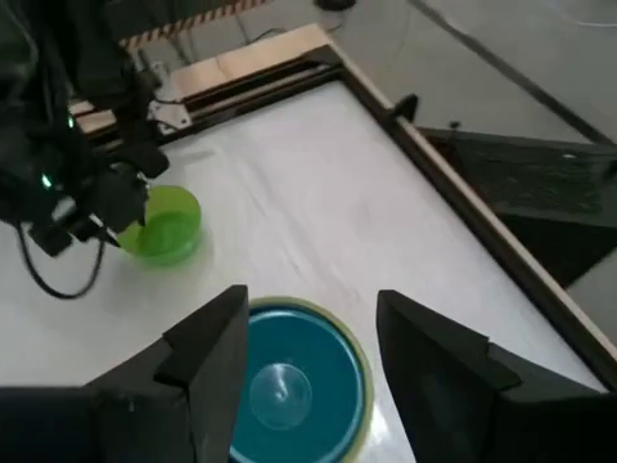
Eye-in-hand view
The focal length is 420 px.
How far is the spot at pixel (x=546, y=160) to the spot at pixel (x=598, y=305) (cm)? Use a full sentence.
From the spot at pixel (x=546, y=160) to the spot at pixel (x=598, y=305) it is 69.5 centimeters.
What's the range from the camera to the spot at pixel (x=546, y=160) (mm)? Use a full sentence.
The camera sees the spot at pixel (x=546, y=160) at a depth of 1137 millimeters.
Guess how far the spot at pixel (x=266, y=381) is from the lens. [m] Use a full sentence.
The distance from the camera to the spot at pixel (x=266, y=381) is 0.462 meters.
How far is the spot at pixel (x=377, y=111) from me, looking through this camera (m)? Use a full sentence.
The distance between the lens and the spot at pixel (x=377, y=111) is 0.758 meters.
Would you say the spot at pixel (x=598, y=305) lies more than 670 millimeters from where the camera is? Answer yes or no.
yes
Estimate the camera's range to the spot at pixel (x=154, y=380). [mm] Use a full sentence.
From the viewpoint of this photo, the spot at pixel (x=154, y=380) is 59 millimeters away.
